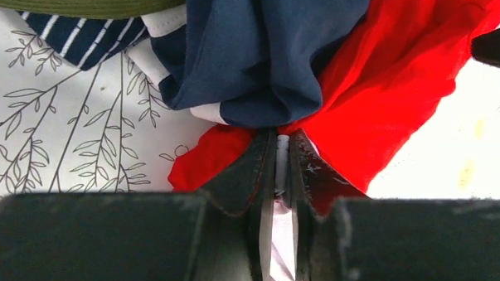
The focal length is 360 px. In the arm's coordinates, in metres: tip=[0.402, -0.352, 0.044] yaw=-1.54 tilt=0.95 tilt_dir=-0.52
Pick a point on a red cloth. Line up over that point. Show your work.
Red cloth: at (389, 75)
Going straight down, the gripper lands at: (281, 135)
Gap right in the picture ≈ 0.058 m
Gap up in the picture ≈ 0.023 m
Picture right, in the arm's axes = (cos(yaw), sin(yaw)) = (cos(-1.54), sin(-1.54)) = (0.031, -1.000)
Picture up, in the arm's axes = (-sin(yaw), cos(yaw)) = (1.000, 0.031)
Move = gap right · picture right + gap up · picture up = 0.058 · (0.031, -1.000) + 0.023 · (1.000, 0.031) = (0.025, -0.057) m
New position = tip + move = (0.402, -0.352) + (0.025, -0.057) = (0.427, -0.409) m
Distance to move = √(0.025² + (-0.057)²) = 0.062 m
Lined up before moving (within 0.02 m)? 0.062 ≥ 0.02, so no
